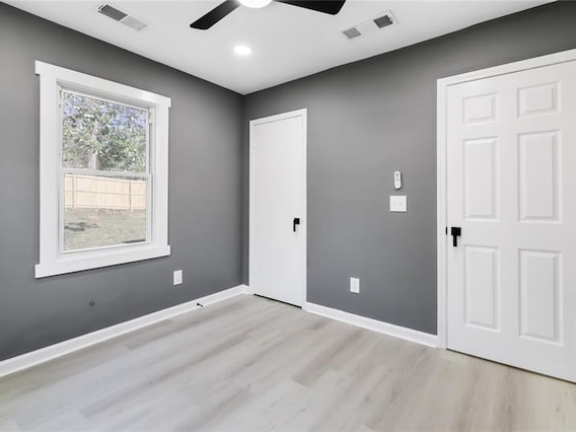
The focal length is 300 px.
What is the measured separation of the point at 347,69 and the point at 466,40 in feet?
3.44

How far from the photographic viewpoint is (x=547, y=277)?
2093 mm

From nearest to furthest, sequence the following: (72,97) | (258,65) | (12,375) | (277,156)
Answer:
1. (12,375)
2. (72,97)
3. (258,65)
4. (277,156)

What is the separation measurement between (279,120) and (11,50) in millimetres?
2364

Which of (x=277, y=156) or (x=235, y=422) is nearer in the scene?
(x=235, y=422)

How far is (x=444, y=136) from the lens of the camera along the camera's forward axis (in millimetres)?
2466

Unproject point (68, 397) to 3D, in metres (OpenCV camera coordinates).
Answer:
(-1.37, 1.13, 1.84)

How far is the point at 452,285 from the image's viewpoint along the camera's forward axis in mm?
2453

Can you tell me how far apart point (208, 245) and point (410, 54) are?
2857 millimetres

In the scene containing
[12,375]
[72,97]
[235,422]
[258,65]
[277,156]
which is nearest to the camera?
[235,422]

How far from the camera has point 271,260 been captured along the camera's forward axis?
12.1ft

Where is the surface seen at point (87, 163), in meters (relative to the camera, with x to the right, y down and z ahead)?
(-1.75, -0.45, 2.57)

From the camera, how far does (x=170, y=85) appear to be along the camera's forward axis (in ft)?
10.2

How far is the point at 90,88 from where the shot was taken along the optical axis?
2.49m

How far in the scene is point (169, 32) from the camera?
2444mm

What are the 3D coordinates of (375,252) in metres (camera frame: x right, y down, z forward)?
(0.84, 0.35, 2.86)

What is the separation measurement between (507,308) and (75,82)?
12.5ft

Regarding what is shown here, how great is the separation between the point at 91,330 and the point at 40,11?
2.50 metres

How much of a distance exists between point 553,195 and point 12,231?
3.82 metres

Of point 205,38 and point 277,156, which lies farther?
point 277,156

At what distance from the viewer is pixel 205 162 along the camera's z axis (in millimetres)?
3466

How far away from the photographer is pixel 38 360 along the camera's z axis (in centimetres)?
221

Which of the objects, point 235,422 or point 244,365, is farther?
point 244,365
